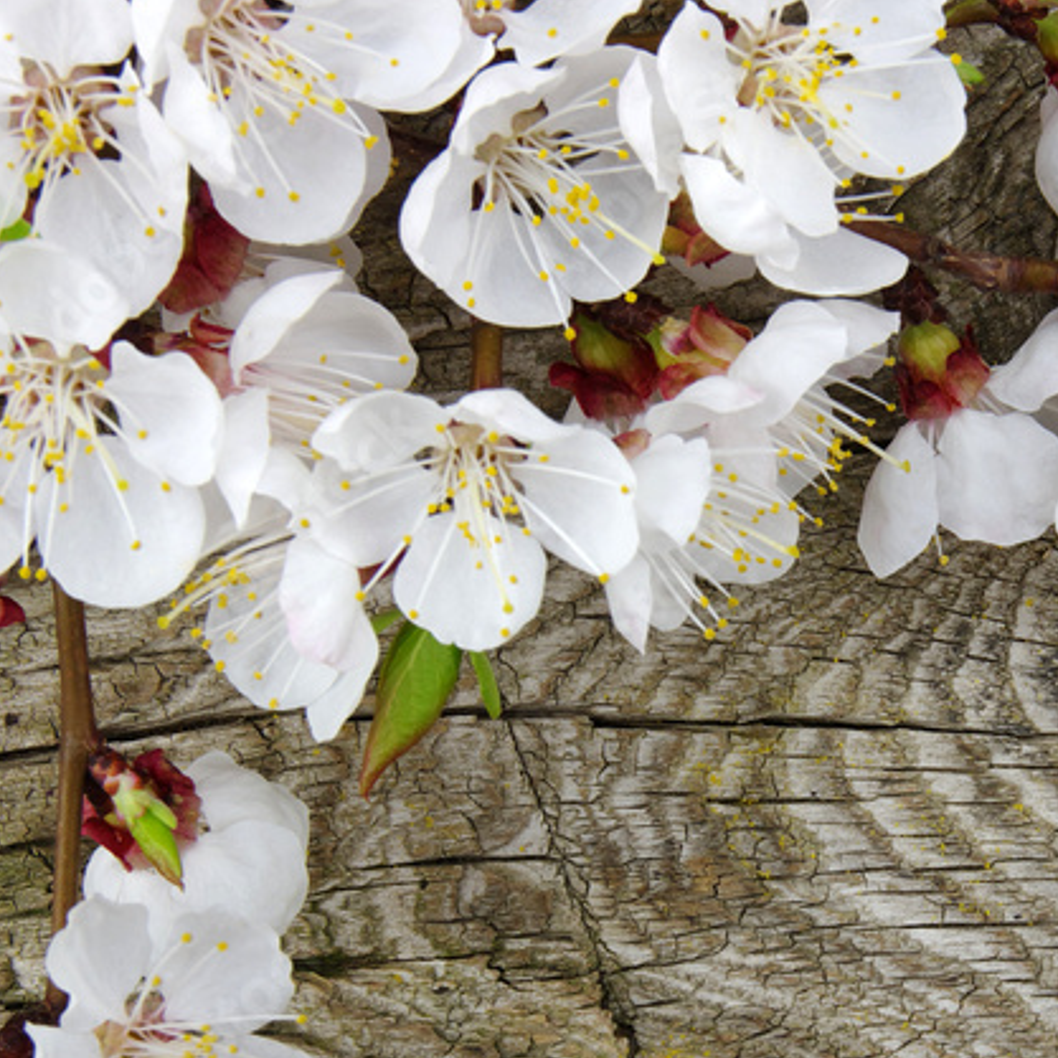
(1) Do you know how wide the green leaf at x=407, y=698 is in centimetres?
Solution: 0.6 cm.
(2) Check the length of the green leaf at x=407, y=698.
(A) 1.4 cm
(B) 6.6 cm
(C) 3.0 cm
Solution: A
(3) Quick one: depth of the green leaf at x=407, y=698?
(A) 16.9 cm
(B) 7.4 cm
(C) 11.1 cm
Solution: A
